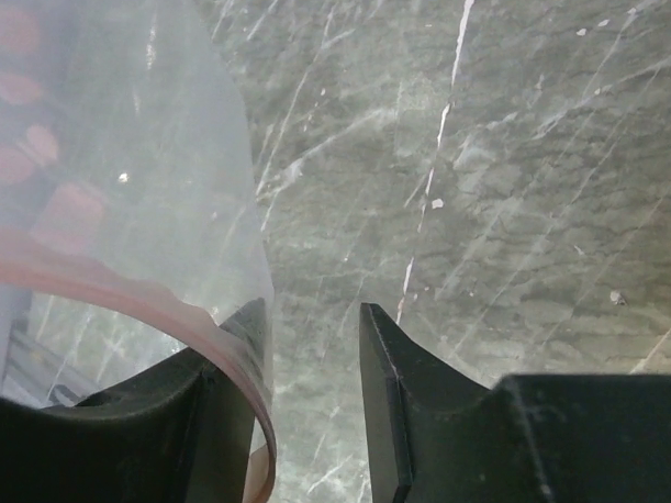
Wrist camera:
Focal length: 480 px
Tell me the distance between point (319, 343) and point (558, 269). (Unit: centimetres) -> 17.0 cm
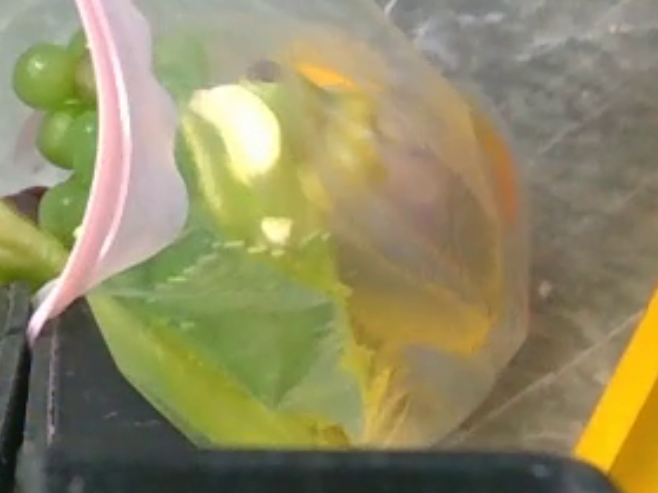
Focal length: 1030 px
Tell me the distance between point (62, 343) and point (515, 373). (Unit: centimetres) -> 34.5 cm
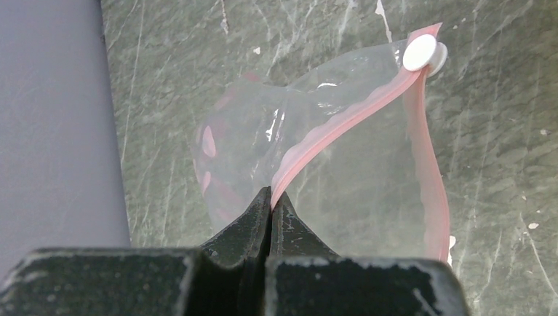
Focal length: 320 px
Tell me the distance between point (126, 12) and point (392, 175). (Unit: centimetres) -> 56.5 cm
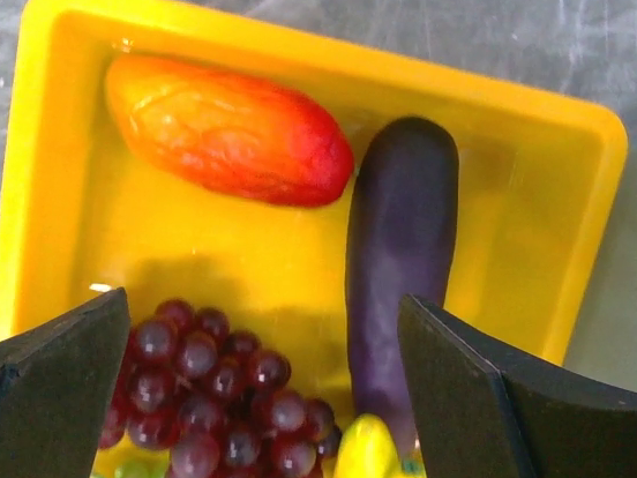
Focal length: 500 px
Tell me the distance between point (387, 471) and point (164, 65). (Unit: centimetres) -> 20.3 cm
